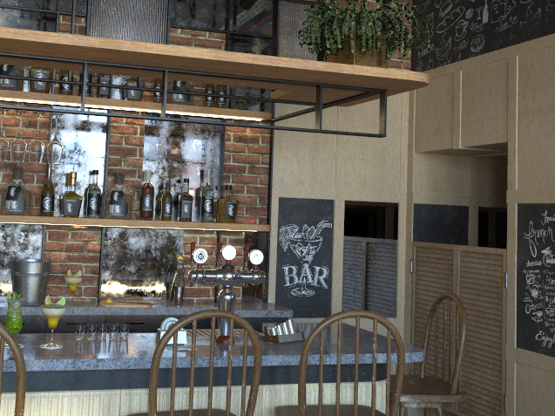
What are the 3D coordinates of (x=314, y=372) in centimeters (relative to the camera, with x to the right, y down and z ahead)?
(16, 69, 332)

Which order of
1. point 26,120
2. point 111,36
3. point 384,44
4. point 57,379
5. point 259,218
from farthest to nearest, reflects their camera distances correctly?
point 259,218 > point 26,120 > point 384,44 > point 111,36 > point 57,379

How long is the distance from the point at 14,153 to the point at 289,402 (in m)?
1.52

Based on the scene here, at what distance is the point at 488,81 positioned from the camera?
4541 millimetres

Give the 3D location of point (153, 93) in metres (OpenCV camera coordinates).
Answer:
(-0.75, -0.69, 4.59)

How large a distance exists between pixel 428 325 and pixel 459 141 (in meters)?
1.32

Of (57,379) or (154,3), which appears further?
(154,3)

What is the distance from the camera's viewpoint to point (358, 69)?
3.25 meters

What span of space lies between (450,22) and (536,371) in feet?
7.15

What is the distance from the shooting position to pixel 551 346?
13.3 ft

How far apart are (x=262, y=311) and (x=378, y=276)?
1.05m

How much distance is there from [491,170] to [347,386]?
2.65 metres

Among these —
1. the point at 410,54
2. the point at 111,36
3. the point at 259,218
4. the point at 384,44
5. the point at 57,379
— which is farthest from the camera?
the point at 410,54

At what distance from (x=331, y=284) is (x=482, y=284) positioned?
0.99 meters

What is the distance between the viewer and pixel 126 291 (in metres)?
4.61

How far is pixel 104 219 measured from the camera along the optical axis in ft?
14.4

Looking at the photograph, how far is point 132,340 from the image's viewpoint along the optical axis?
3278mm

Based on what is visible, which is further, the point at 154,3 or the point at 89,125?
the point at 89,125

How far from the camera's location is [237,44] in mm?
4865

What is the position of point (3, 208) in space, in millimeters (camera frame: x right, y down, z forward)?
(-1532, 3, 4223)

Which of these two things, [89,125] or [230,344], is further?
[89,125]

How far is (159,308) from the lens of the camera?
444cm

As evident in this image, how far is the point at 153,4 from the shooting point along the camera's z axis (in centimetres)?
321
